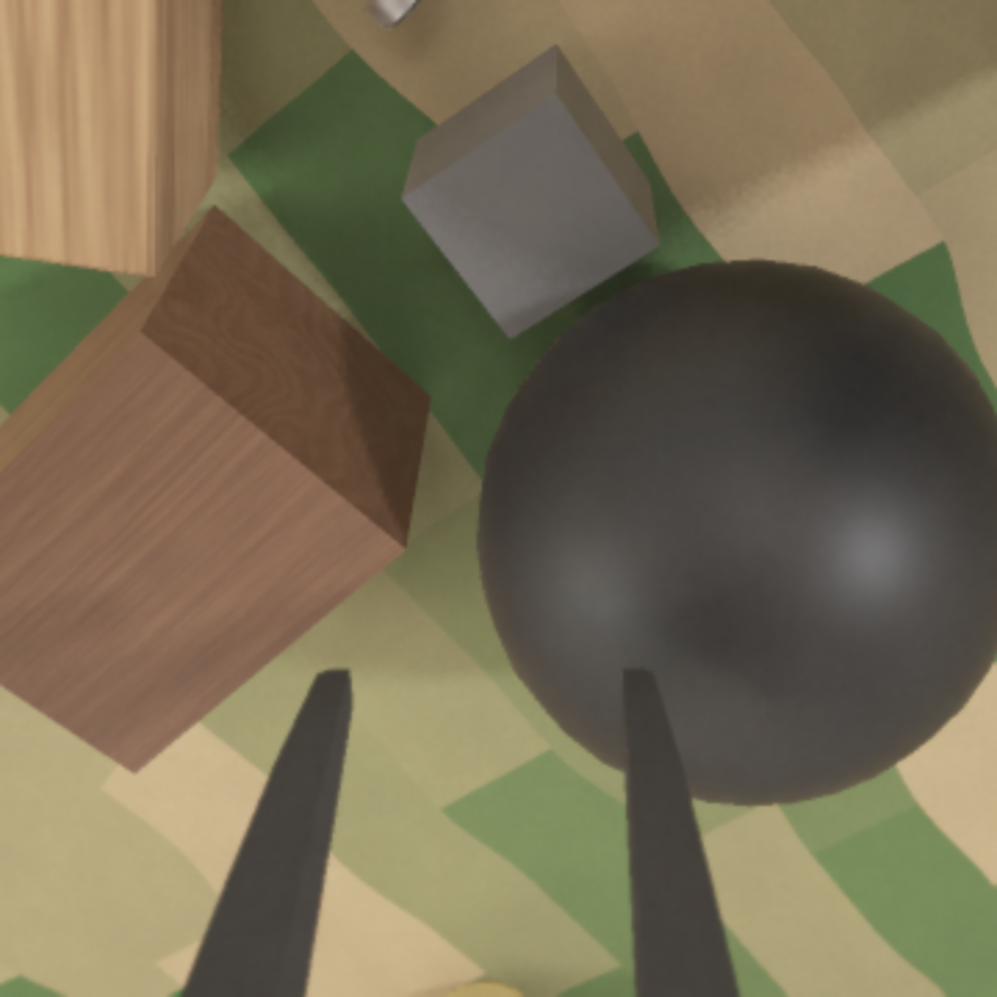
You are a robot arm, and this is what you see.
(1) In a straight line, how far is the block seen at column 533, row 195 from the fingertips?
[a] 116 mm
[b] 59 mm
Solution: b
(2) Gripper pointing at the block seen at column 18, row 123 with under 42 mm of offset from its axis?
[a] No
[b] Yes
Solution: a
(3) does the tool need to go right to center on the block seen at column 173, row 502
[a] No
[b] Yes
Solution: a
